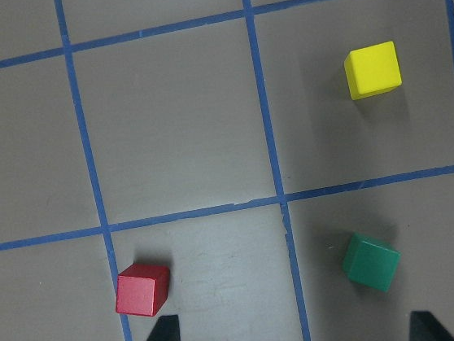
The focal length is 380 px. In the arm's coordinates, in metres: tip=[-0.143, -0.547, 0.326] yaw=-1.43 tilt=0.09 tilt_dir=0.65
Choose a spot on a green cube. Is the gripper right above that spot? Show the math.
Green cube: at (371, 261)
Going straight down, the gripper lands at: (285, 220)
Error right in the image ≈ 0.099 m
Error up in the image ≈ -0.043 m
Image right, in the arm's axes = (cos(yaw), sin(yaw)) = (cos(-1.43), sin(-1.43)) = (0.140, -0.990)
Image up, in the arm's axes = (-sin(yaw), cos(yaw)) = (0.990, 0.140)
Move = error right × image right + error up × image up = 0.099 × (0.140, -0.990) + (-0.043) × (0.990, 0.140) = (-0.029, -0.104) m
Target = tip + move = (-0.143, -0.547) + (-0.029, -0.104) = (-0.172, -0.651) m
Length of the move = √((-0.029)² + (-0.104)²) = 0.108 m
Lined up (within 0.02 m)? 0.108 ≥ 0.02, so no
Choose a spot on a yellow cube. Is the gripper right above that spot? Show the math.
Yellow cube: at (373, 74)
Going straight down, the gripper lands at: (285, 220)
Error right in the image ≈ 0.101 m
Error up in the image ≈ 0.172 m
Image right, in the arm's axes = (cos(yaw), sin(yaw)) = (cos(-1.43), sin(-1.43)) = (0.140, -0.990)
Image up, in the arm's axes = (-sin(yaw), cos(yaw)) = (0.990, 0.140)
Move = error right × image right + error up × image up = 0.101 × (0.140, -0.990) + 0.172 × (0.990, 0.140) = (0.184, -0.076) m
Target = tip + move = (-0.143, -0.547) + (0.184, -0.076) = (0.041, -0.623) m
Length of the move = √(0.184² + (-0.076)²) = 0.199 m
Lined up (within 0.02 m)? 0.199 ≥ 0.02, so no
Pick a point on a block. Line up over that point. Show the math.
Block: at (141, 292)
Going straight down, the gripper lands at: (285, 220)
Error right in the image ≈ -0.177 m
Error up in the image ≈ -0.078 m
Image right, in the arm's axes = (cos(yaw), sin(yaw)) = (cos(-1.43), sin(-1.43)) = (0.140, -0.990)
Image up, in the arm's axes = (-sin(yaw), cos(yaw)) = (0.990, 0.140)
Move = error right × image right + error up × image up = -0.177 × (0.140, -0.990) + (-0.078) × (0.990, 0.140) = (-0.102, 0.164) m
Target = tip + move = (-0.143, -0.547) + (-0.102, 0.164) = (-0.245, -0.383) m
Length of the move = √((-0.102)² + 0.164²) = 0.193 m
Lined up to begin with (within 0.02 m)? 0.193 ≥ 0.02, so no
